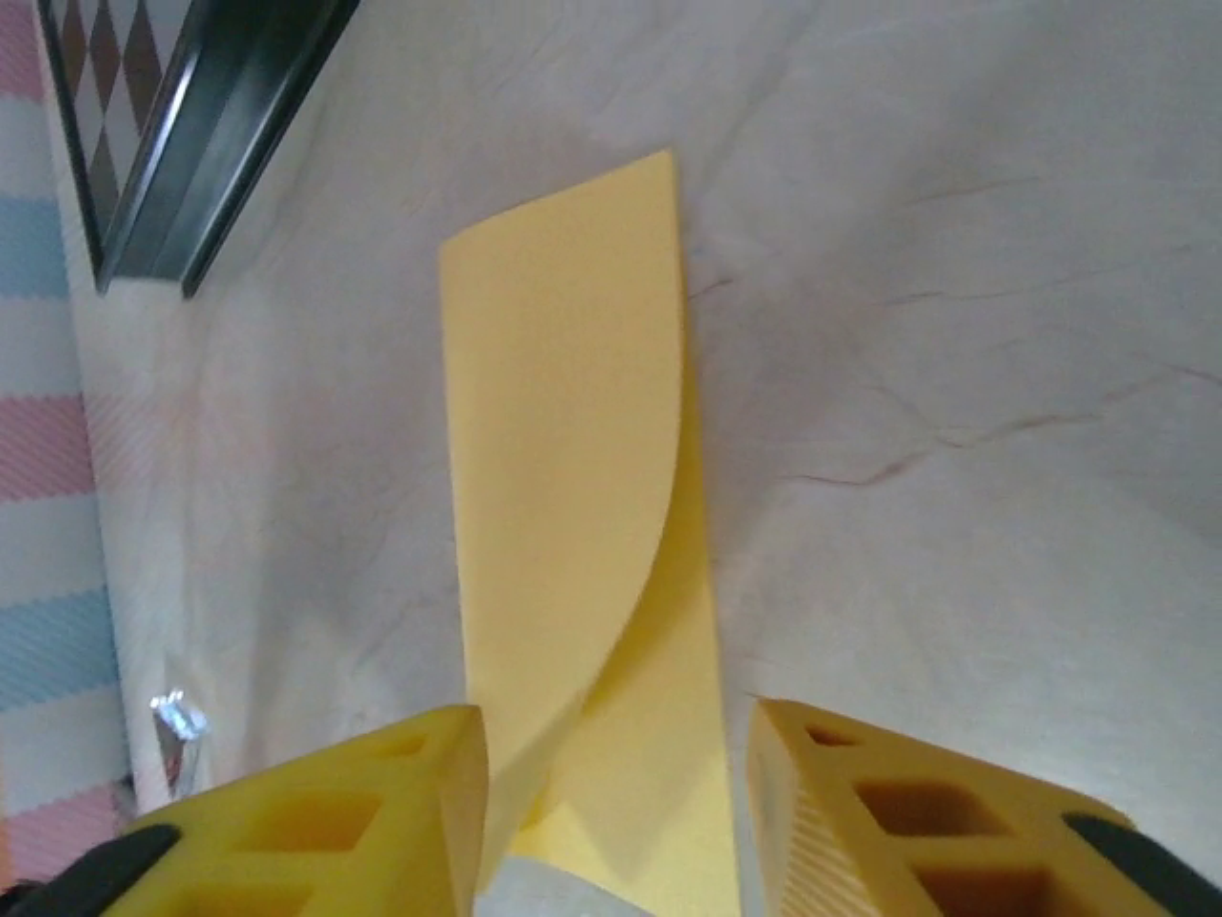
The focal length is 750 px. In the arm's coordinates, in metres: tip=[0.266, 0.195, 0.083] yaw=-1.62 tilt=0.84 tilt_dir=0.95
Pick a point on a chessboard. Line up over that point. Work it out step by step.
Chessboard: at (117, 42)
Where the gripper would land: (873, 625)
Gap right in the image ≈ -0.311 m
Gap up in the image ≈ 0.207 m
Image right, in the arm's axes = (cos(yaw), sin(yaw)) = (cos(-1.62), sin(-1.62)) = (-0.049, -0.999)
Image up, in the arm's axes = (-sin(yaw), cos(yaw)) = (0.999, -0.049)
Move = gap right × image right + gap up × image up = -0.311 × (-0.049, -0.999) + 0.207 × (0.999, -0.049) = (0.222, 0.301) m
Goal = tip + move = (0.266, 0.195) + (0.222, 0.301) = (0.488, 0.496) m
Distance to move = √(0.222² + 0.301²) = 0.374 m
Lined up to begin with (within 0.02 m)? 0.374 ≥ 0.02, so no
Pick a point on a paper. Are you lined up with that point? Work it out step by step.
Paper: at (569, 381)
Where the gripper would land: (873, 625)
Gap right in the image ≈ -0.084 m
Gap up in the image ≈ 0.052 m
Image right, in the arm's axes = (cos(yaw), sin(yaw)) = (cos(-1.62), sin(-1.62)) = (-0.049, -0.999)
Image up, in the arm's axes = (-sin(yaw), cos(yaw)) = (0.999, -0.049)
Move = gap right × image right + gap up × image up = -0.084 × (-0.049, -0.999) + 0.052 × (0.999, -0.049) = (0.056, 0.081) m
Goal = tip + move = (0.266, 0.195) + (0.056, 0.081) = (0.322, 0.276) m
Distance to move = √(0.056² + 0.081²) = 0.098 m
Lined up (within 0.02 m)? 0.098 ≥ 0.02, so no
